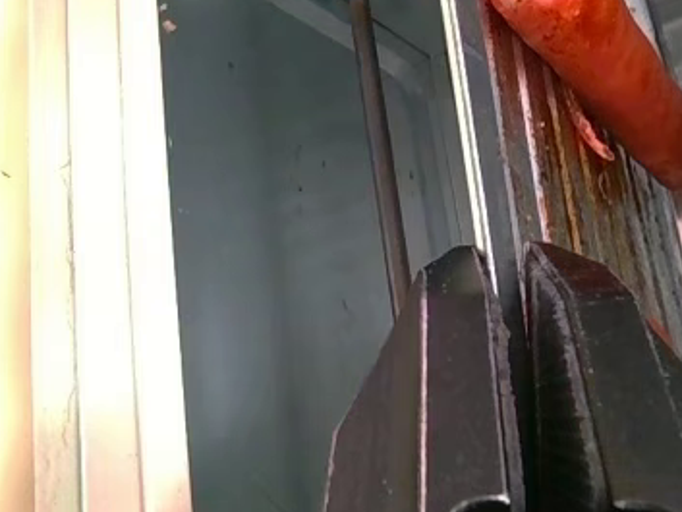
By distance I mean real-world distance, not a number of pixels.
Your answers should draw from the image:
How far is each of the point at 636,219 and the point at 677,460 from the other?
123 millimetres

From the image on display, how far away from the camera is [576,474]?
6.4 cm

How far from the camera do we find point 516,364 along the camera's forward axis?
3.39 inches

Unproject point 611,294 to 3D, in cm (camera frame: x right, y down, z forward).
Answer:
(2.8, 0.4, 7.6)

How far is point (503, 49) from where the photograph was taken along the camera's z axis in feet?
0.37

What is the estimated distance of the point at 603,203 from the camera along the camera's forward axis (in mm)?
148

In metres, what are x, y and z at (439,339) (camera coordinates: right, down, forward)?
(0.009, 0.008, 0.073)

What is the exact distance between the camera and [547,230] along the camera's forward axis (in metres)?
0.11

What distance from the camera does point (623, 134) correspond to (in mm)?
151

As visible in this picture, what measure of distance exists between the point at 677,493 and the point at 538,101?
0.252 ft

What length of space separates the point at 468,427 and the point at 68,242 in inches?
3.99

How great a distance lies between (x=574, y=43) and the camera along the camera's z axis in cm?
11.5

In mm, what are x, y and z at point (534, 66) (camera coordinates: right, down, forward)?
(32, -31, 122)

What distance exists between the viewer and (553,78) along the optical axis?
0.13m

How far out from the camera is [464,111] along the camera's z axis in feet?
0.32
